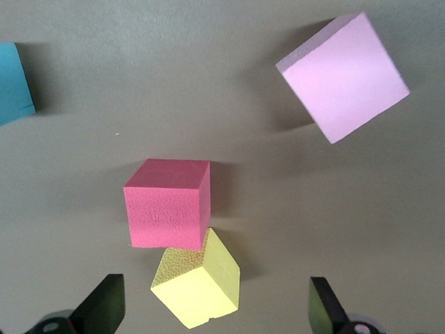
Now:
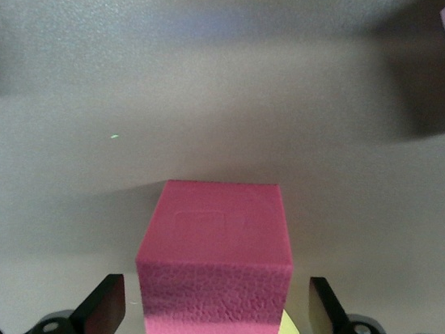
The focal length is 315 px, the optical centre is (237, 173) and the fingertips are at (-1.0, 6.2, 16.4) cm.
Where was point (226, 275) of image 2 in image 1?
[168, 195]
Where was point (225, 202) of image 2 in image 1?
[176, 167]
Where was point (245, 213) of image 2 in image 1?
[185, 172]
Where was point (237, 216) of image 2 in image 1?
[180, 173]
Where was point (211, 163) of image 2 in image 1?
[170, 148]
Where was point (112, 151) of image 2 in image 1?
[116, 142]
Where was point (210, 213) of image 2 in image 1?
[167, 171]
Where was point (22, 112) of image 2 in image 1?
[68, 122]
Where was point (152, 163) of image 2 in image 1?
[138, 149]
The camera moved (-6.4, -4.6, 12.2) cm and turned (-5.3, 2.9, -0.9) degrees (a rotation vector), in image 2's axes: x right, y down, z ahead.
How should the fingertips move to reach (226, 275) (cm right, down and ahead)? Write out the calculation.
Same point in image 1: (168, 195)
Lens distortion: small
Corrected for the turn = (168, 195) rotated by (5.3, -2.9, 0.9) degrees = (151, 165)
Parallax in y = 165 - 275 = -110 px
Pixels from centre = 165 - 173 = -8 px
Depth = (focal length * move down - pixels from centre * move ahead) / parallax = (315 * (-4.6) - (-8) * 12.2) / (-110) = (-1449 - (-97.6)) / (-110) = -1351.4 / (-110) = 12.3 cm
Right of the camera = (x - centre x) * depth / focal length = (226 - 237) * 12.3 / 315 = -0.4 cm
Down from the camera = (y - centre y) * depth / focal length = (275 - 173) * 12.3 / 315 = 4.0 cm
From the fingertips = (right, down, depth) - fingertips = (-0.4, 4.0, 12.3) - (-1.0, 6.2, 16.4) = (0.6, -2.2, -4.1) cm
Between the fingers? no
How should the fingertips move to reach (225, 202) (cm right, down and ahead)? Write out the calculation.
Same point in image 1: (176, 167)
Lens distortion: small
Corrected for the turn = (176, 167) rotated by (5.3, -2.9, 0.9) degrees = (159, 136)
Parallax in x = 159 - 225 = -66 px
Pixels from centre = 159 - 237 = -78 px
Depth = (focal length * move right - pixels from centre * move ahead) / parallax = (315 * (-6.4) - (-78) * 12.2) / (-66) = (-2016 - (-951.6)) / (-66) = -1064.4 / (-66) = 16.1 cm
Right of the camera = (x - centre x) * depth / focal length = (225 - 237) * 16.1 / 315 = -0.6 cm
Down from the camera = (y - centre y) * depth / focal length = (202 - 173) * 16.1 / 315 = 1.5 cm
From the fingertips = (right, down, depth) - fingertips = (-0.6, 1.5, 16.1) - (-1.0, 6.2, 16.4) = (0.4, -4.7, -0.3) cm
Between the fingers? no
